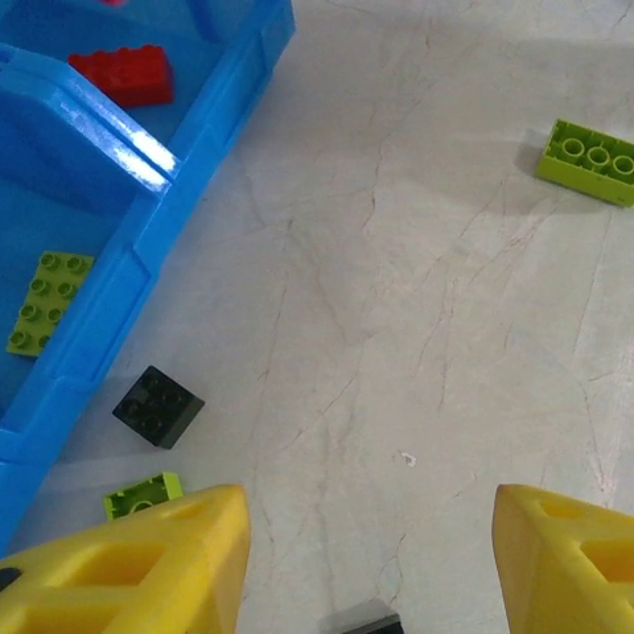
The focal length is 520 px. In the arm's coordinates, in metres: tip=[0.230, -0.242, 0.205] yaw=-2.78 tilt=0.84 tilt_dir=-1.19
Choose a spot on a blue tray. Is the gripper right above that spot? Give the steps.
Blue tray: at (58, 171)
Where the gripper would land: (377, 522)
Error right in the image ~ -0.170 m
Error up in the image ~ 0.179 m
Image right, in the arm's axes = (cos(yaw), sin(yaw)) = (cos(-2.78), sin(-2.78)) = (-0.935, -0.354)
Image up, in the arm's axes = (-sin(yaw), cos(yaw)) = (0.354, -0.935)
Move = error right * image right + error up * image up = -0.170 * (-0.935, -0.354) + 0.179 * (0.354, -0.935) = (0.222, -0.107) m
Target = tip + move = (0.230, -0.242) + (0.222, -0.107) = (0.452, -0.349) m
Length of the move = sqrt(0.222**2 + (-0.107)**2) = 0.246 m
Lined up (within 0.02 m)? 0.246 >= 0.02, so no
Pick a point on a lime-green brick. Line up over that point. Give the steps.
Lime-green brick: at (589, 161)
Where the gripper would land: (377, 522)
Error right in the image ~ 0.134 m
Error up in the image ~ 0.204 m
Image right, in the arm's axes = (cos(yaw), sin(yaw)) = (cos(-2.78), sin(-2.78)) = (-0.935, -0.354)
Image up, in the arm's axes = (-sin(yaw), cos(yaw)) = (0.354, -0.935)
Move = error right * image right + error up * image up = 0.134 * (-0.935, -0.354) + 0.204 * (0.354, -0.935) = (-0.053, -0.238) m
Target = tip + move = (0.230, -0.242) + (-0.053, -0.238) = (0.177, -0.480) m
Length of the move = sqrt((-0.053)**2 + (-0.238)**2) = 0.244 m
Lined up before the move (within 0.02 m)? 0.244 >= 0.02, so no
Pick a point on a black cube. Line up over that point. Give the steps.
Black cube: at (157, 408)
Where the gripper would land: (377, 522)
Error right in the image ~ -0.113 m
Error up in the image ~ 0.055 m
Image right, in the arm's axes = (cos(yaw), sin(yaw)) = (cos(-2.78), sin(-2.78)) = (-0.935, -0.354)
Image up, in the arm's axes = (-sin(yaw), cos(yaw)) = (0.354, -0.935)
Move = error right * image right + error up * image up = -0.113 * (-0.935, -0.354) + 0.055 * (0.354, -0.935) = (0.125, -0.011) m
Target = tip + move = (0.230, -0.242) + (0.125, -0.011) = (0.355, -0.253) m
Length of the move = sqrt(0.125**2 + (-0.011)**2) = 0.125 m
Lined up before the move (within 0.02 m)? 0.125 >= 0.02, so no
